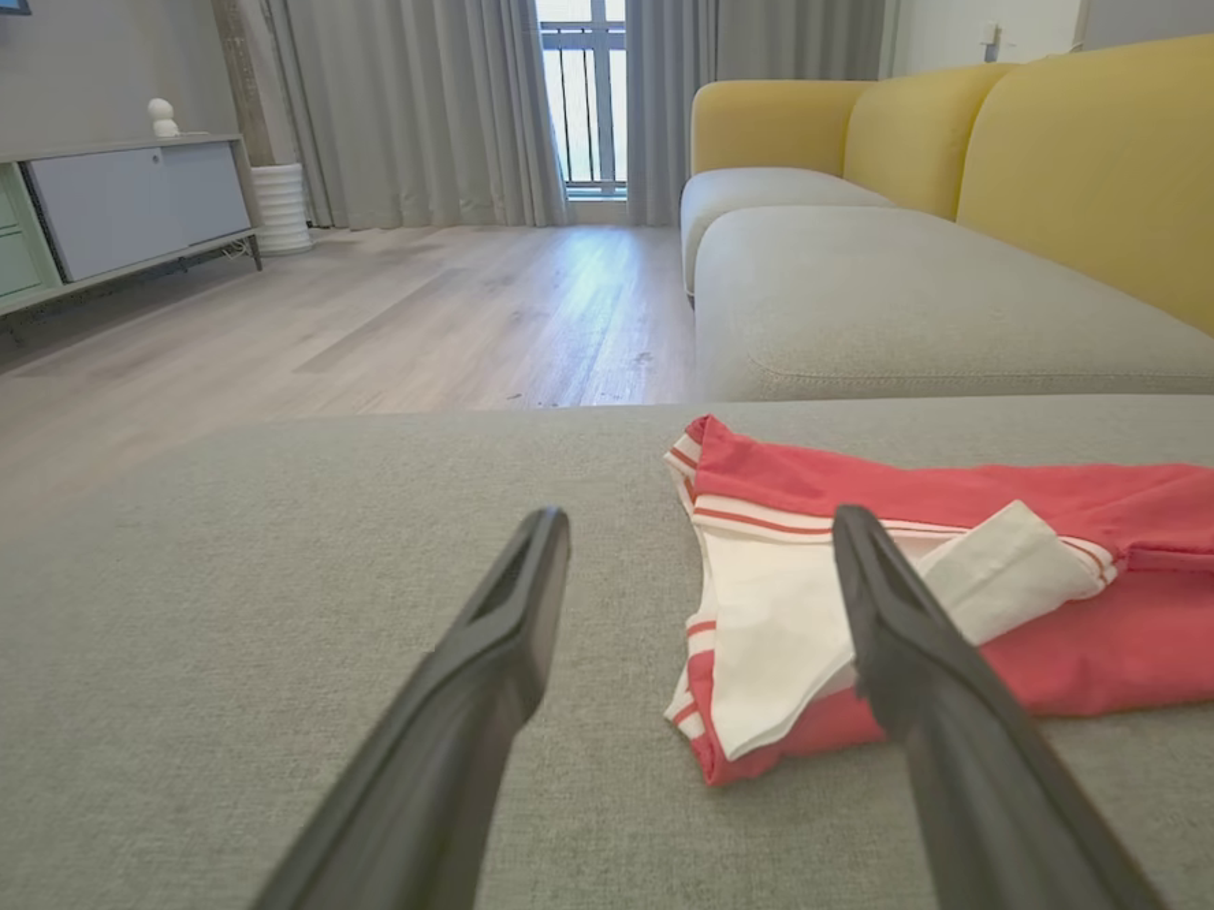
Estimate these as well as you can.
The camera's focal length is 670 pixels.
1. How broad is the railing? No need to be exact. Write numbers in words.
thirty-seven centimetres
